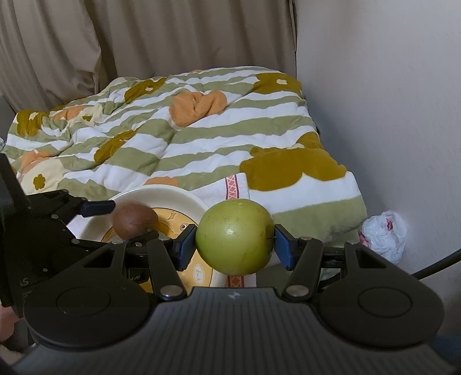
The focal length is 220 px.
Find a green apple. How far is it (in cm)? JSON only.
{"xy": [234, 236], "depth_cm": 11.3}
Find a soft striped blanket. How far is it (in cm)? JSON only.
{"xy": [188, 130], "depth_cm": 71.3}
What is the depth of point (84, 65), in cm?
89.7
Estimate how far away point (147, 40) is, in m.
1.007
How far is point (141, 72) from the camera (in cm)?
115.2
